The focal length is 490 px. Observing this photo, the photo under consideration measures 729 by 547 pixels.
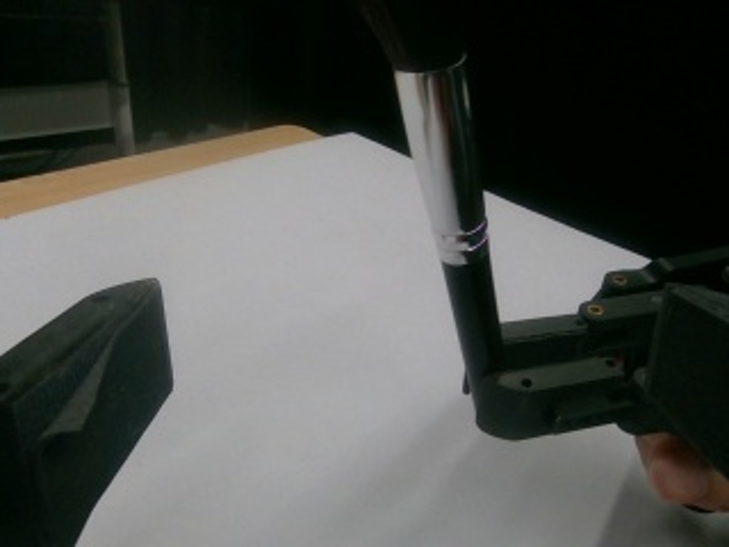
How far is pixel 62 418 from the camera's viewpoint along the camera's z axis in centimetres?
6.1

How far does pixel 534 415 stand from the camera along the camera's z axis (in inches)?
5.48

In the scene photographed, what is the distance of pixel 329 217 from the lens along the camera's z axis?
0.430 meters

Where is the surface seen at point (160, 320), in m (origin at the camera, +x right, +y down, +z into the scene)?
(-0.035, 0.008, 0.085)

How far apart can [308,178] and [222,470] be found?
32.9cm

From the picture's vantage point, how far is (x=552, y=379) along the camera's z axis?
0.139 metres

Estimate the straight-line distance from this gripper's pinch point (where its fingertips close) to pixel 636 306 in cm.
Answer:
9.8

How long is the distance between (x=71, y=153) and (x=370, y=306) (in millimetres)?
1856

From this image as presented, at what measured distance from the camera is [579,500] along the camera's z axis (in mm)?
238

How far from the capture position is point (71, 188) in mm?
433

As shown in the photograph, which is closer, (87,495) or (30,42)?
(87,495)

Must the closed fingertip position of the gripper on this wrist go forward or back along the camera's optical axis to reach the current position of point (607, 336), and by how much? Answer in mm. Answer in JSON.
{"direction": "forward", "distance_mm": 54}

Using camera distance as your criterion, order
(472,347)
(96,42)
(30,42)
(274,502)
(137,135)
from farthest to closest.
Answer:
1. (137,135)
2. (96,42)
3. (30,42)
4. (274,502)
5. (472,347)

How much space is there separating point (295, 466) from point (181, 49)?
7.075ft

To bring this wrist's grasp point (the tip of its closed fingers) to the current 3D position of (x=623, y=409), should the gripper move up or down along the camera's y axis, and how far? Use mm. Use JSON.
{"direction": "down", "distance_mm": 32}

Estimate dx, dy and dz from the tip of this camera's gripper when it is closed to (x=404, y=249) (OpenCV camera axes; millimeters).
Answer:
(23, -26, 294)

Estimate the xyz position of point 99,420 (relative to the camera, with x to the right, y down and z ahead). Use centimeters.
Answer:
(-3.7, 2.0, 6.7)

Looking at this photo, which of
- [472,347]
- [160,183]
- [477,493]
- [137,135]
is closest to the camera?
[472,347]

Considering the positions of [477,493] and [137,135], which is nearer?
[477,493]

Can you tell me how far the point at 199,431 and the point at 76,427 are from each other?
18.4cm

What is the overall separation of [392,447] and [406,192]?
311 millimetres

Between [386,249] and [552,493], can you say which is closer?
[552,493]

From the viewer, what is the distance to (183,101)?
2100mm

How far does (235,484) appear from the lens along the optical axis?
0.706 ft

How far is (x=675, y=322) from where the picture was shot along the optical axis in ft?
0.278

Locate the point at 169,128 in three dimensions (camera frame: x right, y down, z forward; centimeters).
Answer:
(-84.1, -62.6, 211.3)

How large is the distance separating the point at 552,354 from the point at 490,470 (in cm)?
11.2
